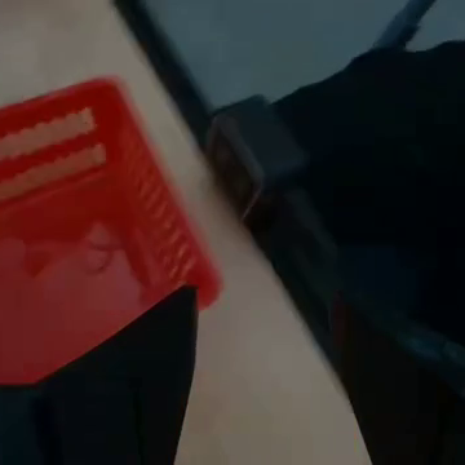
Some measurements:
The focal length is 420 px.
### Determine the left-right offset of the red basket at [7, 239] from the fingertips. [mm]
left: 126 mm

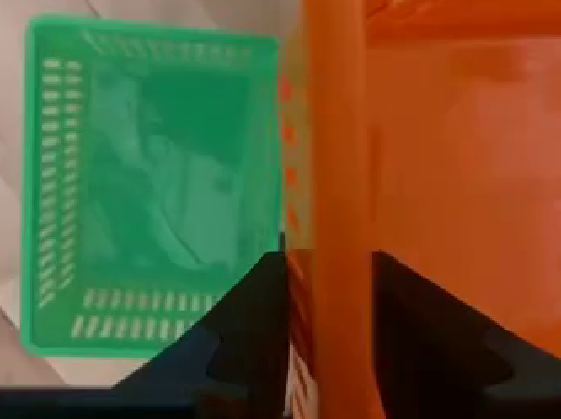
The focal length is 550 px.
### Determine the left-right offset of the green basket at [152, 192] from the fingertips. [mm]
left: 80 mm

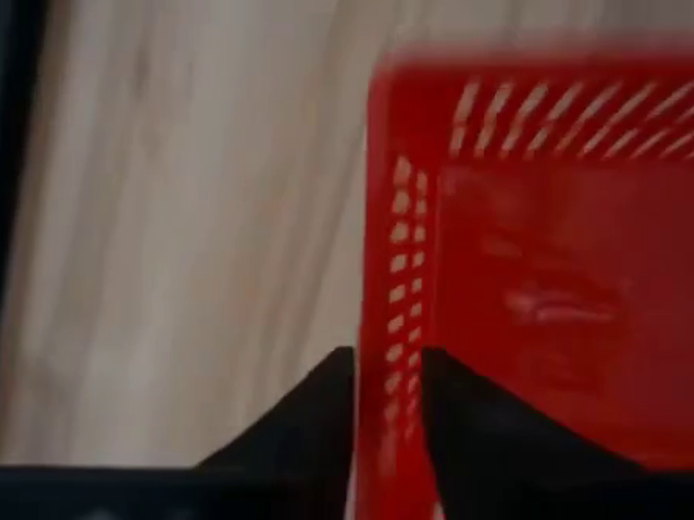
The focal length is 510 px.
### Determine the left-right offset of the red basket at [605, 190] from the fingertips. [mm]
right: 68 mm

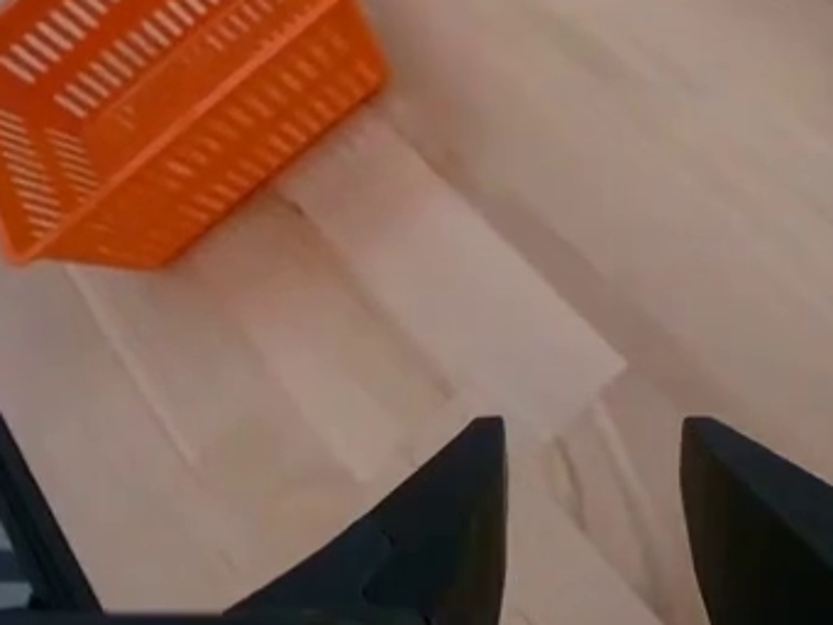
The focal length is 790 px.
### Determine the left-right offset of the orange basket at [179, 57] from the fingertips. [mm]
left: 163 mm

